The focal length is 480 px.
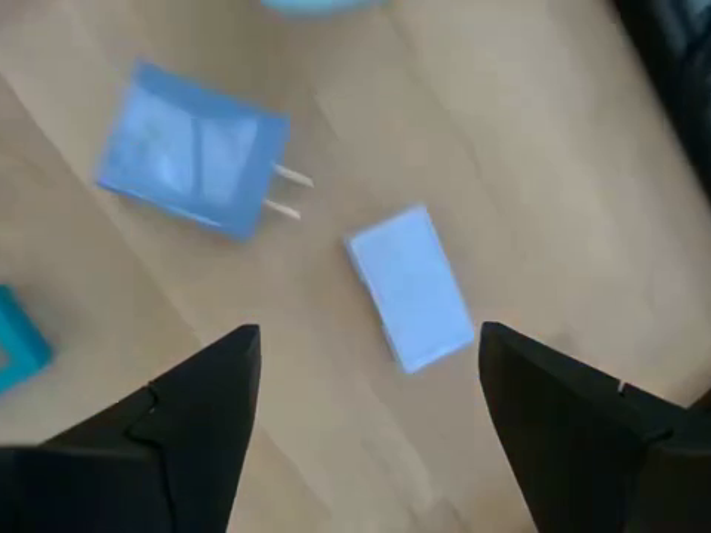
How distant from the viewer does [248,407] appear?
93 mm

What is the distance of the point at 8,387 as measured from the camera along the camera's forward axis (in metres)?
0.159

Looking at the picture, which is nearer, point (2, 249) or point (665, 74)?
point (2, 249)

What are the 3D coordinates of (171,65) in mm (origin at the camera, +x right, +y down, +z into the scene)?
(-71, -77, 180)

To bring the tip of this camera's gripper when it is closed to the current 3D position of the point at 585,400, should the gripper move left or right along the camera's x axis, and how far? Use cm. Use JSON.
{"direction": "right", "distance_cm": 2.9}

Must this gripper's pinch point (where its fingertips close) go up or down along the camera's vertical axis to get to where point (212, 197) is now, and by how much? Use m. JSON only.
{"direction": "up", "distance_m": 0.041}

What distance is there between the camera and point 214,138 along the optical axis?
161mm

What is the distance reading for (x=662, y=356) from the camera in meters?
0.254

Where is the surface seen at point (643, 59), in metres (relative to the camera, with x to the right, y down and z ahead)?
(0.137, -0.099, 0.235)

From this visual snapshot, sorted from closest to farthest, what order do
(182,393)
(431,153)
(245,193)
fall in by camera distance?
(182,393) < (245,193) < (431,153)

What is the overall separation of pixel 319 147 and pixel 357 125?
0.75 inches

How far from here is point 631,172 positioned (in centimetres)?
24.1

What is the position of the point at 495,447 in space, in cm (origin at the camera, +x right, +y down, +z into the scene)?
(6.6, 8.5, 23.0)

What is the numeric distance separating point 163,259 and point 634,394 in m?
0.162

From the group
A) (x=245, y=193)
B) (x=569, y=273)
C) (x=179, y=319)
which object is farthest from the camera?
(x=569, y=273)

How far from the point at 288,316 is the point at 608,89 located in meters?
0.185

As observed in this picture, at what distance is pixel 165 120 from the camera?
157 mm

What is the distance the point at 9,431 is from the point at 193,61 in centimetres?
15.7

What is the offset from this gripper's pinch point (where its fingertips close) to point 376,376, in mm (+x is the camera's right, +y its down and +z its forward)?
(5, 30, 102)

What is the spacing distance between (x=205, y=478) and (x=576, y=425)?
5.6 centimetres

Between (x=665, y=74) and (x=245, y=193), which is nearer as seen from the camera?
(x=245, y=193)

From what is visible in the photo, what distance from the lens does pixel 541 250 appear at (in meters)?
0.230

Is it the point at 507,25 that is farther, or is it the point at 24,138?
the point at 507,25

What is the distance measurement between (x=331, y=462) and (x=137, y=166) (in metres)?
0.144

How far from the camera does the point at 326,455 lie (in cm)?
20.8

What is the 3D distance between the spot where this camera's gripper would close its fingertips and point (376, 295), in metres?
0.084

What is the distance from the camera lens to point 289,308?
0.653 feet
